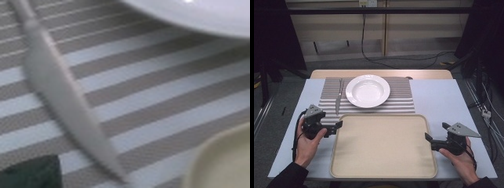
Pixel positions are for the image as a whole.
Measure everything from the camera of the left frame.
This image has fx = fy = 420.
Looking at this photo, what's the depth of the silver knife at pixel <57, 82>?

23.2 cm

Is distance camera to the spot at <49, 45> smaller than 51 cm? Yes or no?

yes

What is the Euclidean distance between the spot at <62, 22> and the silver knife at pixel <57, 82>?

5.4 cm

